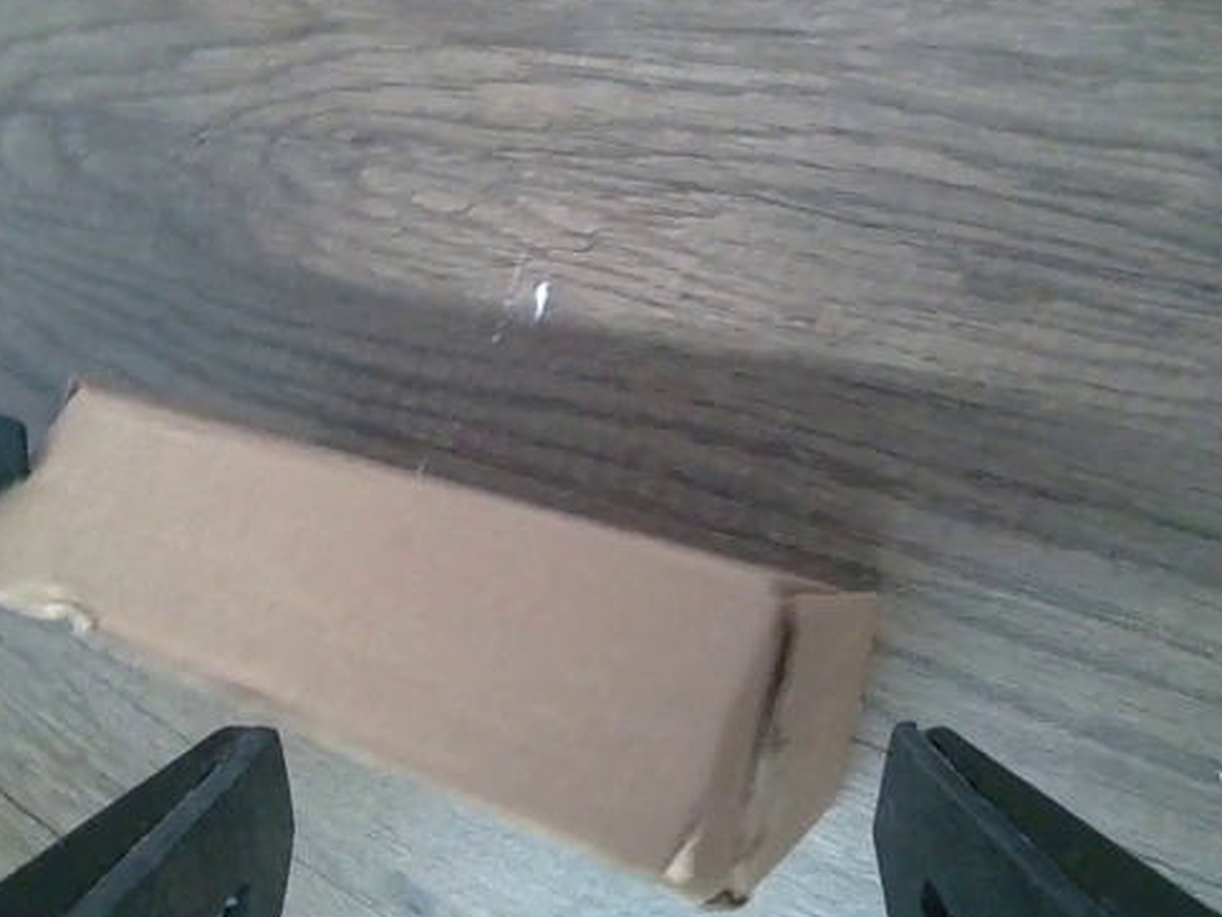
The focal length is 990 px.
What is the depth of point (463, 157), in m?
0.315
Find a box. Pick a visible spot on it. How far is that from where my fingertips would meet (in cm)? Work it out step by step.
Where the fingertips would meet: at (584, 785), depth ≈ 9.5 cm
Box: at (642, 695), depth ≈ 14.9 cm
Ahead = object depth - fingertip depth = 14.9 - 9.5 = 5.4 cm
Right of the fingertips ≈ 1.0 cm
Down from the fingertips ≈ 0.6 cm
Straight-line distance = sqrt(ahead^2 + right^2 + down^2) = sqrt(5.4^2 + 1.0^2 + 0.6^2) = 5.5 cm
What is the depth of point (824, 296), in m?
0.258
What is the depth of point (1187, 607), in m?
0.212
